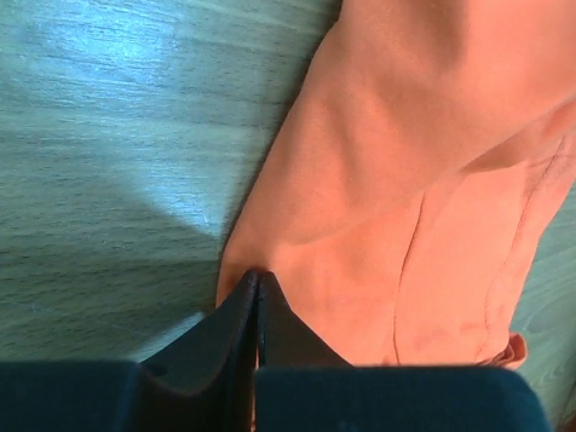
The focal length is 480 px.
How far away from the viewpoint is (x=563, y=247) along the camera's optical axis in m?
0.333

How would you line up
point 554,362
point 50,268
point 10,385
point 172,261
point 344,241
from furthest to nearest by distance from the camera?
point 554,362, point 344,241, point 172,261, point 50,268, point 10,385

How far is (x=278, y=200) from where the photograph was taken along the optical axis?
0.139 metres

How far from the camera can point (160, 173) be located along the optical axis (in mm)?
124

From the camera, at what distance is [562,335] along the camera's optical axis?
0.397 meters

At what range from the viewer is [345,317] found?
0.174 m

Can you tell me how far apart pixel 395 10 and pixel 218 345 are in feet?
0.315

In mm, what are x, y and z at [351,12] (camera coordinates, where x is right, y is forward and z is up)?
(17, 128, 55)

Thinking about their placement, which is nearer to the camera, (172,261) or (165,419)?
(165,419)

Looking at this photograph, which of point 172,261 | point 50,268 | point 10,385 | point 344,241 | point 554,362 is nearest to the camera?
point 10,385

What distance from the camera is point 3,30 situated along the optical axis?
0.093 metres

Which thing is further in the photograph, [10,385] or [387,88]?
[387,88]

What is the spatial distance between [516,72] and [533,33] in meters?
0.012

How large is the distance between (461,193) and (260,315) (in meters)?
0.132

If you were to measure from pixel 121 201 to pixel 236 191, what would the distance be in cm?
3.5

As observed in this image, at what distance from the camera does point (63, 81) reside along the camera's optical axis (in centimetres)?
10.2

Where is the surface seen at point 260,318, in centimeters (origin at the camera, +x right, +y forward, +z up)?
(-0.6, 10.5, -2.3)

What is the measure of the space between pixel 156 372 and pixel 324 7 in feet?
0.374

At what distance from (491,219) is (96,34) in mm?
187

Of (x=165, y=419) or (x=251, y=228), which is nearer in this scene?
(x=165, y=419)

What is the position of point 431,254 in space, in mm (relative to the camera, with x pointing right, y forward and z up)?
(62, 205, -17)

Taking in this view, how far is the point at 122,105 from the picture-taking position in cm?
11.2

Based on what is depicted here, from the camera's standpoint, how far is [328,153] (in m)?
0.135
